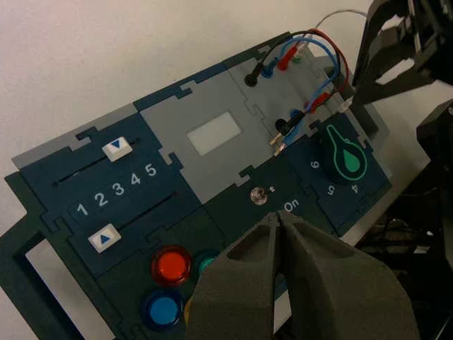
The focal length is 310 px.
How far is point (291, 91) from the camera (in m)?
0.334
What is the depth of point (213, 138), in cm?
28.8
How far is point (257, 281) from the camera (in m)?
0.078
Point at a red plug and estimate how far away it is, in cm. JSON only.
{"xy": [282, 64], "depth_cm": 32.9}
